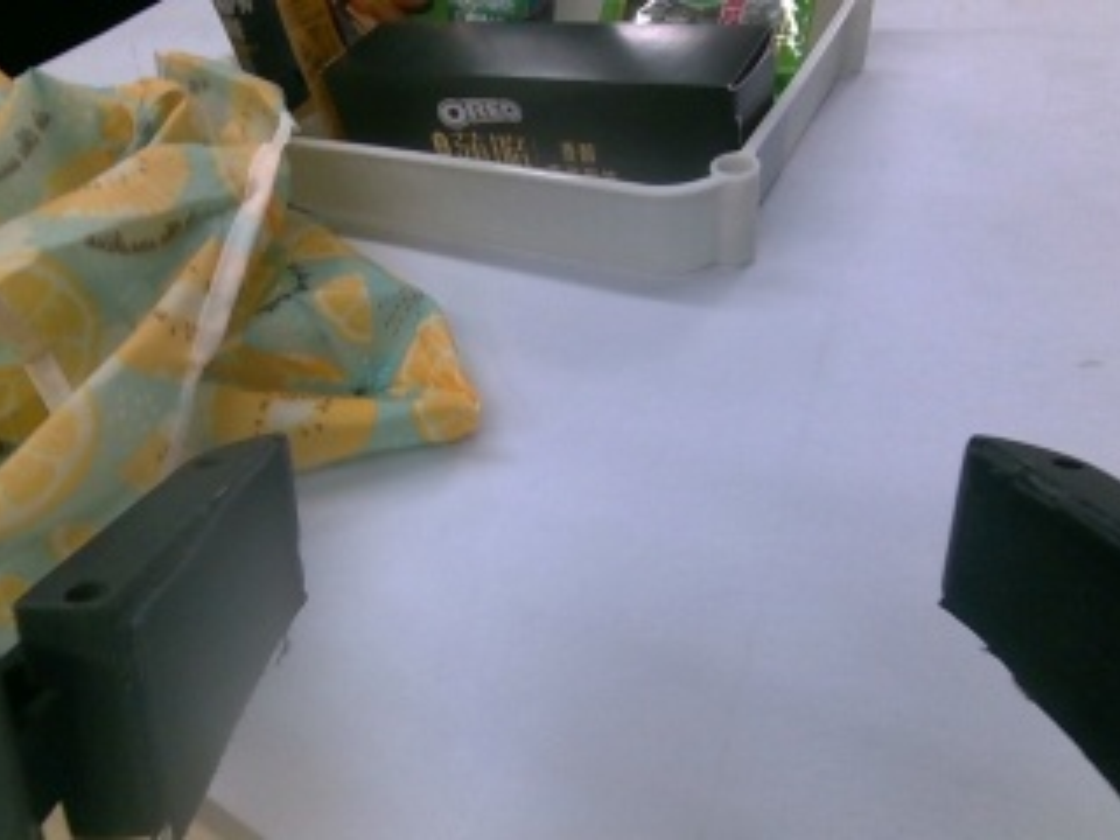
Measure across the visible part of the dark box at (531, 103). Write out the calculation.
Physical size ~ 18.1 cm
Endpoints: (337, 103), (768, 103)
Apparent size = 768 - 337 = 431 px
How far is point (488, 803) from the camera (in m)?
0.165
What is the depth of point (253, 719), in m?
0.187
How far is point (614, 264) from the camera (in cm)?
27.8
